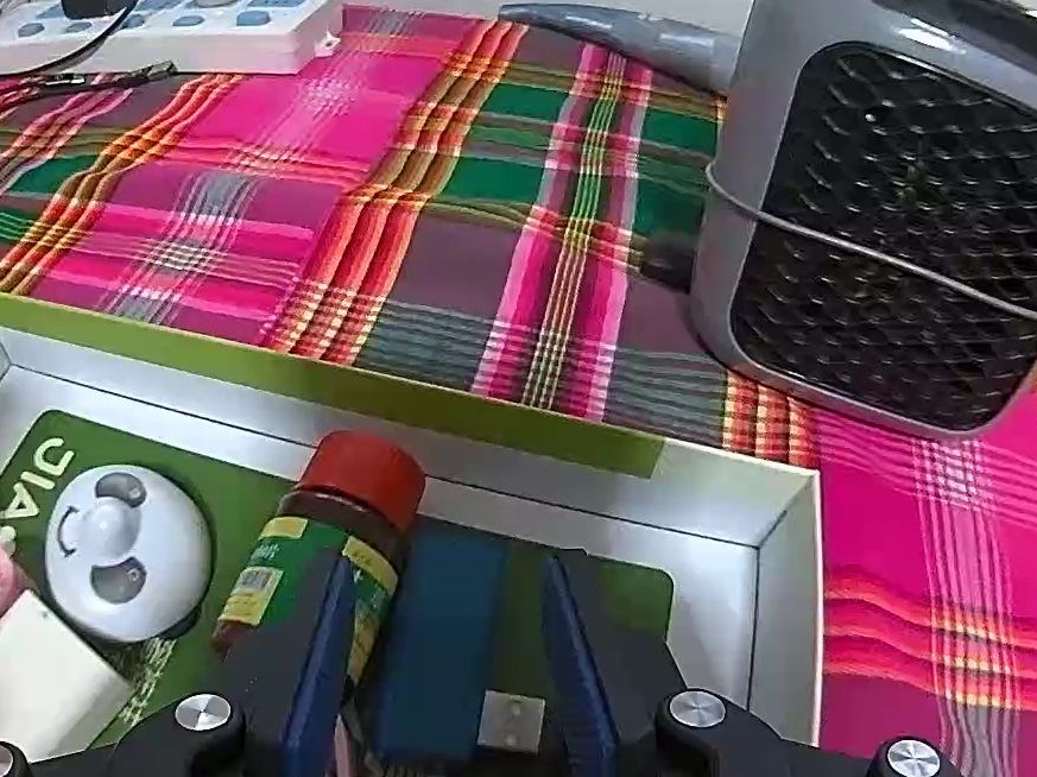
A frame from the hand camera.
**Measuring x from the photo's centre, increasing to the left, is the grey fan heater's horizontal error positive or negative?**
negative

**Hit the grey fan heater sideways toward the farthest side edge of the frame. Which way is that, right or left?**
left

